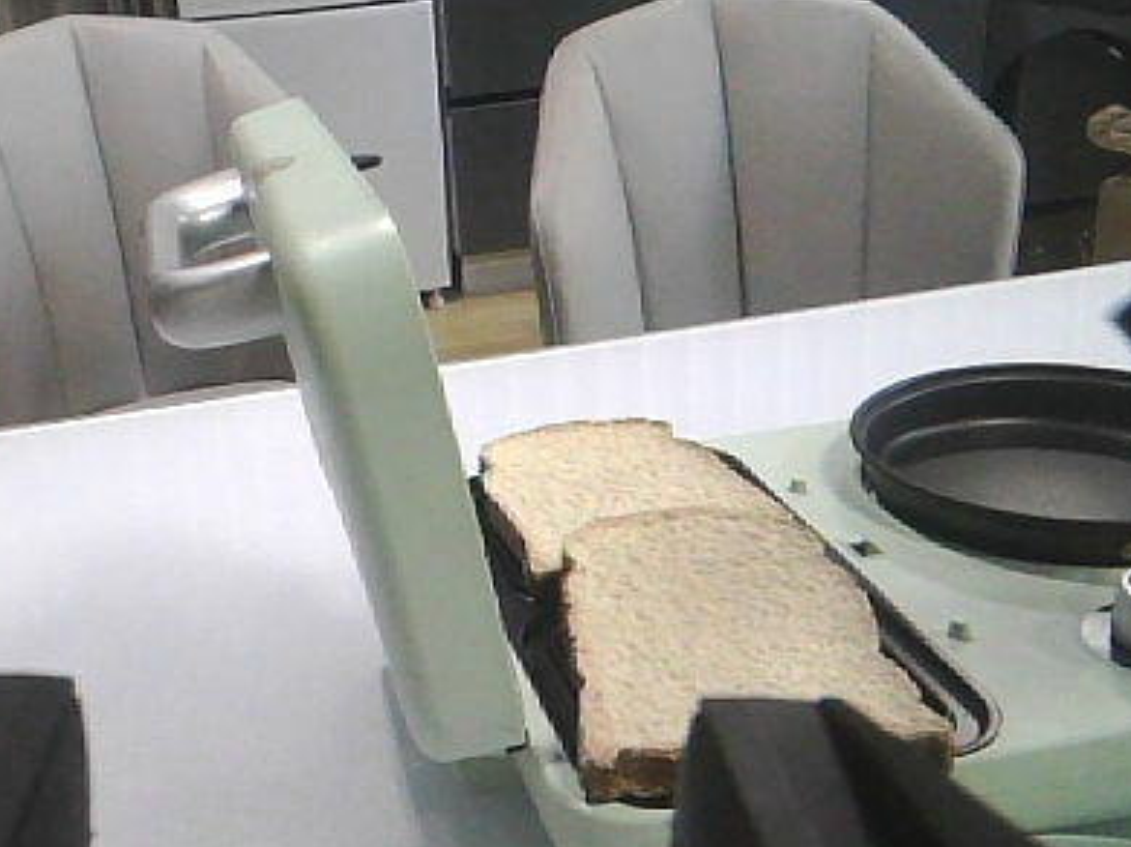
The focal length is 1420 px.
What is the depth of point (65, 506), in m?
0.801
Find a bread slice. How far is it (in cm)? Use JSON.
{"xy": [688, 607], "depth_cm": 48.0}
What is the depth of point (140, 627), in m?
0.669
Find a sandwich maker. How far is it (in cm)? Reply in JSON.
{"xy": [1074, 732], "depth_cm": 44.0}
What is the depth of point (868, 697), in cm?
43.0
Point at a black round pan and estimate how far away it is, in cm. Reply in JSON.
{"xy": [1030, 462], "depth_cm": 62.4}
